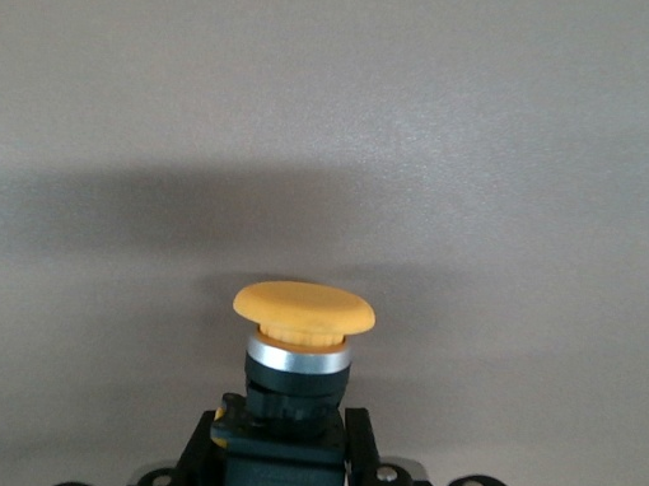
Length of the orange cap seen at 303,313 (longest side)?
1.6 inches.
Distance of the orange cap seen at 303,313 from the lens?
5.3 inches.
